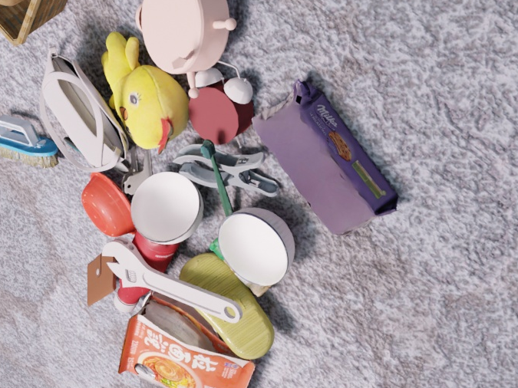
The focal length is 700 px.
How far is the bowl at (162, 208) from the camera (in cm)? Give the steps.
Opposite edges: (130, 208), (203, 208)
Actual size across the view ~ 11.4 cm
Size in the image = 203 - 130 = 73 px
Distance from the camera = focal length * actual size / size in the image = 700 * 11.4 / 73 = 109.3 cm
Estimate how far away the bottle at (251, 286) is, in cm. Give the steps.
Opposite edges: (210, 244), (264, 293)
Actual size across the view ~ 11.3 cm
Size in the image = sqrt((264 - 210)**2 + (293 - 244)**2) = 73 px
Distance from the camera = focal length * actual size / size in the image = 700 * 11.3 / 73 = 108.4 cm
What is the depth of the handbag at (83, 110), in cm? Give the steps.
Opposite edges: (48, 53), (124, 160)
Actual size across the view ~ 19.8 cm
Size in the image = sqrt((124 - 48)**2 + (160 - 53)**2) = 131 px
Distance from the camera = focal length * actual size / size in the image = 700 * 19.8 / 131 = 105.8 cm
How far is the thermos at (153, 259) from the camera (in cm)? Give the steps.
Opposite edges: (147, 239), (124, 312)
Actual size across the view ~ 13.2 cm
Size in the image = sqrt((147 - 124)**2 + (312 - 239)**2) = 77 px
Distance from the camera = focal length * actual size / size in the image = 700 * 13.2 / 77 = 120.0 cm
